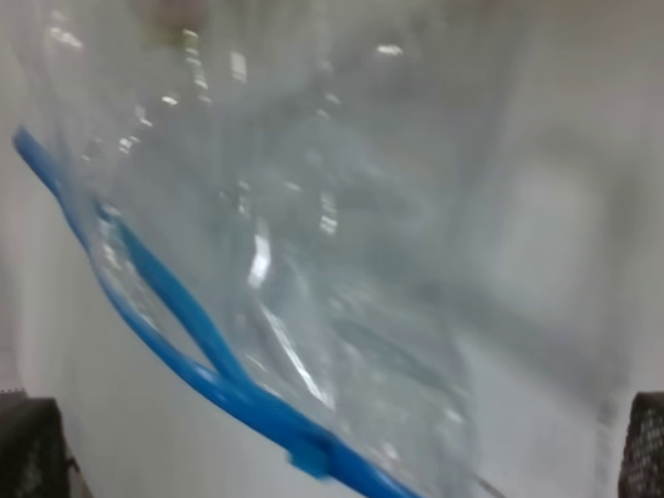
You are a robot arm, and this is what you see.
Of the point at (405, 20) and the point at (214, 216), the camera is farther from the point at (214, 216).
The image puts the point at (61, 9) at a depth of 45.2 centimetres.
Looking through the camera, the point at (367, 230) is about 21.5 centimetres away.
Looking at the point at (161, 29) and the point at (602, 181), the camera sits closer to the point at (602, 181).
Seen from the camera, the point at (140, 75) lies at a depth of 35.3 centimetres.
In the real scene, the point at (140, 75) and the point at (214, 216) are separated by 10.1 centimetres, point to point.
